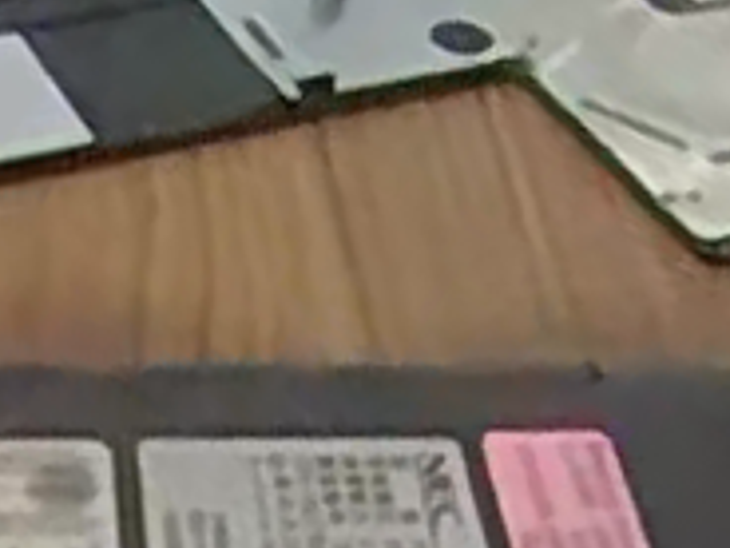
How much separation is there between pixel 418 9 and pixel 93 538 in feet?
0.598

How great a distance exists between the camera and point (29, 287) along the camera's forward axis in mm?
348

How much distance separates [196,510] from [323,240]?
0.118 metres

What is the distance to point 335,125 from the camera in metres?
0.389

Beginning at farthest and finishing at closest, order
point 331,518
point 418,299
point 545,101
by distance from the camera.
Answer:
point 545,101, point 418,299, point 331,518

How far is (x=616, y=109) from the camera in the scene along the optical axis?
0.384 m

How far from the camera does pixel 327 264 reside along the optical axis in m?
0.361

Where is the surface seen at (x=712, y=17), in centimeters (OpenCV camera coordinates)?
(6.6, -4.9, 42.8)

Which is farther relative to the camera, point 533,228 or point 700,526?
point 533,228

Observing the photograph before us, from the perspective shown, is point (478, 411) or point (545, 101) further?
point (545, 101)

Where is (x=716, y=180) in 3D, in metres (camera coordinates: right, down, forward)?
(0.060, -0.016, 0.383)

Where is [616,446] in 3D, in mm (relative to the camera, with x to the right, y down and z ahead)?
(30, 21, 270)

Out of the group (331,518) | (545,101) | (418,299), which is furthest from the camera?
(545,101)

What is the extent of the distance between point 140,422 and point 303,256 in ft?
0.334

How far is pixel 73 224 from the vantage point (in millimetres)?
355

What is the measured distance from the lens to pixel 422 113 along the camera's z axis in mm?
395

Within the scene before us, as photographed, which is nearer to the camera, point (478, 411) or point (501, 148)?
point (478, 411)

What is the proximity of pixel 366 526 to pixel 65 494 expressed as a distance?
1.38 inches

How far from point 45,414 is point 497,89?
0.154 meters

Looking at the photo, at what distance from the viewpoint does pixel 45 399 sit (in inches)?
10.60

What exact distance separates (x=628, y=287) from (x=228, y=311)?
0.217 ft

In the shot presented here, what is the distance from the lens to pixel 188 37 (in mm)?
402

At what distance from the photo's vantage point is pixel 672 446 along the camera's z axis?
0.270m
